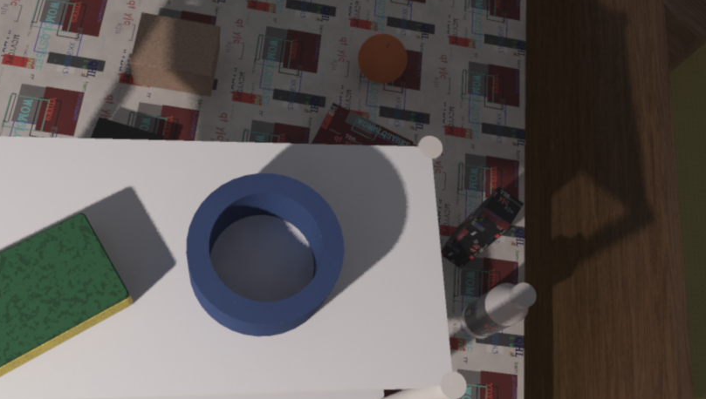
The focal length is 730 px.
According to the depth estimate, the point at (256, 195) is 503 mm from the camera.
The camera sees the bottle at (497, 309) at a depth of 925 mm.
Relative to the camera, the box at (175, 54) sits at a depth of 1037 mm.
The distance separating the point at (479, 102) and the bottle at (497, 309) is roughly 386 mm.
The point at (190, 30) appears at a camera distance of 1055 mm.
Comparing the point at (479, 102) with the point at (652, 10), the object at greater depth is the point at (479, 102).
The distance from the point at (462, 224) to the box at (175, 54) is 472 mm.
